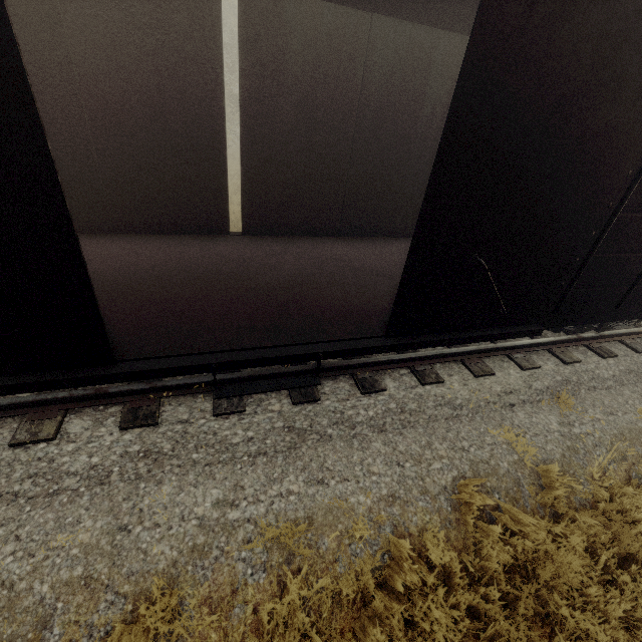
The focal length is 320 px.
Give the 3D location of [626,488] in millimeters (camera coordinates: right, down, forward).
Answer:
(3947, 2158, 4148)

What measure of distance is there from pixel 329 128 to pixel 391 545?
19.7 feet

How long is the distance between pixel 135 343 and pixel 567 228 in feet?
15.7

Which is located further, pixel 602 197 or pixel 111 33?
pixel 111 33

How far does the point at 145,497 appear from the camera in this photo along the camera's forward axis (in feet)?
11.0

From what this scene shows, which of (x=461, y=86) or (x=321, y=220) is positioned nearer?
(x=461, y=86)

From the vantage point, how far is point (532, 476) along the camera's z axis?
421cm

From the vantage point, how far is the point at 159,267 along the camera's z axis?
4547mm

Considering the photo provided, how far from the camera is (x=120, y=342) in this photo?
3164 mm

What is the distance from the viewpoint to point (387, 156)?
5930 millimetres

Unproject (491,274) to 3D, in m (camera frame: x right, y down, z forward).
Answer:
(1.94, -0.53, 3.67)

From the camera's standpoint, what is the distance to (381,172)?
605 cm

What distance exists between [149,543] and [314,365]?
2.72 metres

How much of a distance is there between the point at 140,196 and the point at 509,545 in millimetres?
6926

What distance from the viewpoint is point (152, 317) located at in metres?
3.56

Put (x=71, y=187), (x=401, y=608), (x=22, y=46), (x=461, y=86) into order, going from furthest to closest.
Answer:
(x=71, y=187)
(x=22, y=46)
(x=401, y=608)
(x=461, y=86)

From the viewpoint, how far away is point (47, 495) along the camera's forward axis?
324 cm

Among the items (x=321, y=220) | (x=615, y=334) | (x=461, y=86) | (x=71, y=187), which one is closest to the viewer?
(x=461, y=86)

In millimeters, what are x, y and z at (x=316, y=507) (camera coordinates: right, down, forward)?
(-49, 2019, 3482)

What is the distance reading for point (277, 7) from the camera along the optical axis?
4.39m

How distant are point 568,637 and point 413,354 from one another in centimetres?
343

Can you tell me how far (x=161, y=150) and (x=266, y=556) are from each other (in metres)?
5.55

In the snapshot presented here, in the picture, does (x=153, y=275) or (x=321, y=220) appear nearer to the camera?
(x=153, y=275)
